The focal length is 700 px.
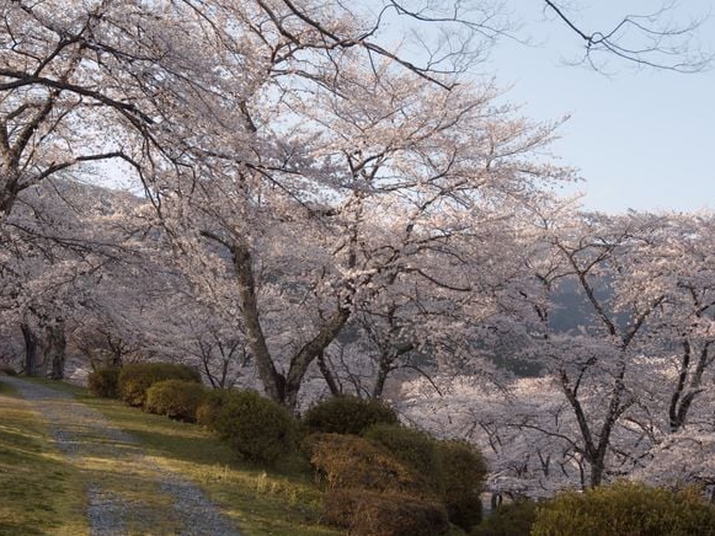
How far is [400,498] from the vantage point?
28.7ft

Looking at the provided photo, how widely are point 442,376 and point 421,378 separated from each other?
32.5 ft

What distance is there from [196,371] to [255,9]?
11821 mm

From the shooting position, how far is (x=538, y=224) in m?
19.2

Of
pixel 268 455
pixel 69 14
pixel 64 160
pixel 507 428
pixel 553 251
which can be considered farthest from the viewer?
pixel 507 428

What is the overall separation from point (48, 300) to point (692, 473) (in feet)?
61.3

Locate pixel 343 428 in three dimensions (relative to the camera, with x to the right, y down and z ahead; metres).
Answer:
(-0.26, 3.15, 13.85)

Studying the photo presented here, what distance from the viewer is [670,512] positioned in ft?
19.4

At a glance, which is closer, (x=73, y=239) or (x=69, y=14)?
(x=69, y=14)

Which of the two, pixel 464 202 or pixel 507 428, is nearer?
pixel 464 202

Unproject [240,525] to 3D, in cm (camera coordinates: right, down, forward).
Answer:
(-137, 303, 839)

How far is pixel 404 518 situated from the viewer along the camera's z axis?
26.6ft

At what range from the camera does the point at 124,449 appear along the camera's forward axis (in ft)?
41.6

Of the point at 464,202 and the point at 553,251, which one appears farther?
the point at 553,251

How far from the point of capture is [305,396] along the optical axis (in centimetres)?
3170

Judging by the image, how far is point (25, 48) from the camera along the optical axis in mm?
11074

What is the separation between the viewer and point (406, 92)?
17067mm

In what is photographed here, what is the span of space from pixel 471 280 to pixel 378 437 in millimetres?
5595

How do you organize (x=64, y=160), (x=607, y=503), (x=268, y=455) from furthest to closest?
1. (x=64, y=160)
2. (x=268, y=455)
3. (x=607, y=503)

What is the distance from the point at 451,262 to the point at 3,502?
35.2ft

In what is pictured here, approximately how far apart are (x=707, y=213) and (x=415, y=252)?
9.27m

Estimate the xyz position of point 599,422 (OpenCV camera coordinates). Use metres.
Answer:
(7.48, 4.77, 21.30)

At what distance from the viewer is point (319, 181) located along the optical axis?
30.2ft
